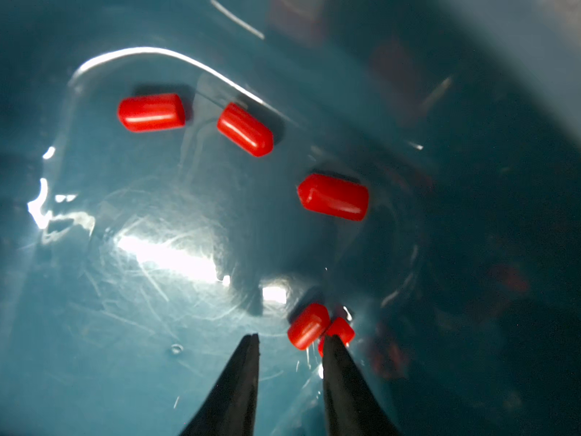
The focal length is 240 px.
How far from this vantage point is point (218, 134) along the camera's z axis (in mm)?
82

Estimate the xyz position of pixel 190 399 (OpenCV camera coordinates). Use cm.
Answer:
(-4.9, 8.2, 12.0)

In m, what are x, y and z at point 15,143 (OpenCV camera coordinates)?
(-0.088, -0.022, 0.076)

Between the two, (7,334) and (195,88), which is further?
(7,334)

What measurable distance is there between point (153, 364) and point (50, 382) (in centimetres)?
4.7

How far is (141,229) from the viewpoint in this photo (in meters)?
0.09

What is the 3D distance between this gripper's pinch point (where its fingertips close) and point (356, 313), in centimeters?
3.4

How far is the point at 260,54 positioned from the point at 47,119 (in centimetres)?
7.1

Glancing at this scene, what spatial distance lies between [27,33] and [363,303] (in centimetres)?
14.0

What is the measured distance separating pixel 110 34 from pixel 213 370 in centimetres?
12.7

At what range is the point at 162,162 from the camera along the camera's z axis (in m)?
0.08

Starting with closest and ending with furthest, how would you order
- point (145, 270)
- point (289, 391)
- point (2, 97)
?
point (2, 97) < point (145, 270) < point (289, 391)

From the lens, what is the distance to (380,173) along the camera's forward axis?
9.1 centimetres

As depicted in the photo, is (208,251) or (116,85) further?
(208,251)

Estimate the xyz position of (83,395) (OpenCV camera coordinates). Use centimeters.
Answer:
(-9.7, 7.7, 11.5)

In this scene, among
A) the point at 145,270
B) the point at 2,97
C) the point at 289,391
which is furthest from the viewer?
the point at 289,391

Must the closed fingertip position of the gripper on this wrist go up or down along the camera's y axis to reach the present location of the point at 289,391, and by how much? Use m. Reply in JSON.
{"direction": "down", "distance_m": 0.031}

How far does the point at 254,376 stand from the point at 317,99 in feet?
0.30

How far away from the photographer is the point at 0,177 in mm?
79

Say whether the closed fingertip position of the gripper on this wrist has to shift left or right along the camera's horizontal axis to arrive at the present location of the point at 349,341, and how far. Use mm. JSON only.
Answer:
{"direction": "right", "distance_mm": 27}

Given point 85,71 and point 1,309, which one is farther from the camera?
point 1,309

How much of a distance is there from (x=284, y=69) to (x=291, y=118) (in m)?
0.01

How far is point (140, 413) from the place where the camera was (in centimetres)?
12.1

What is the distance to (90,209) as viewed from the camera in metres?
0.09

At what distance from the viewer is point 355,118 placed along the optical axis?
3.32 inches

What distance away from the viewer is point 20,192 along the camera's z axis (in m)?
0.08

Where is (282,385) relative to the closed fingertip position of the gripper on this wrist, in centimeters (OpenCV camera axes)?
(-0.3, 2.7, 2.5)
